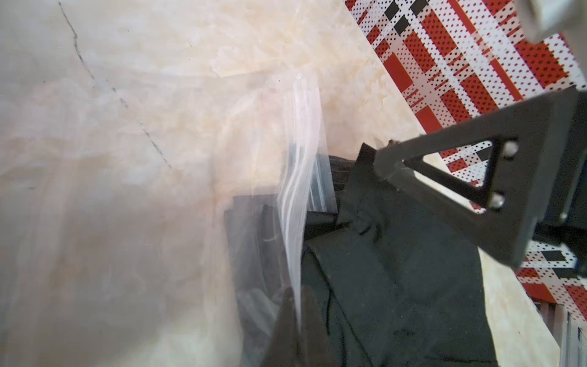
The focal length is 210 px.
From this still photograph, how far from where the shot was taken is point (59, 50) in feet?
0.489

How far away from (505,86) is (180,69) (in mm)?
439

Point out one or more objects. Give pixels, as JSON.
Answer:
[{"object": "vacuum bag", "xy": [296, 190]}]

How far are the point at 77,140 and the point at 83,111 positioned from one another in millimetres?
21

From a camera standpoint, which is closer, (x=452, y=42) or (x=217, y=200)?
(x=217, y=200)

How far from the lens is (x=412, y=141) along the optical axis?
0.121m

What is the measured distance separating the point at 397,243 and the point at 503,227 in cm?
10.1

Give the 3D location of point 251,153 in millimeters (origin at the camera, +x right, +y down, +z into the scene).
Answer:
(-41, -24, 190)

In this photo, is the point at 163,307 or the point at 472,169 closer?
the point at 163,307

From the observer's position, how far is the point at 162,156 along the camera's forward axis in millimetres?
157

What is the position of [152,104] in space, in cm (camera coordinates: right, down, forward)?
(-11.6, -5.8, 16.6)

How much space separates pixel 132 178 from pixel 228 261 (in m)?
0.088

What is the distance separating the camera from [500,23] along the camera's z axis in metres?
0.288

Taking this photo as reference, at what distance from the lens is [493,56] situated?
30.5cm

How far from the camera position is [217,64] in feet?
0.671

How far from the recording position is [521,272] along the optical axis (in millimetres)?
387

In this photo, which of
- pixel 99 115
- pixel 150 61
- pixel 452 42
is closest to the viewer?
pixel 99 115

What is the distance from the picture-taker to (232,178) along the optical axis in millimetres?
175
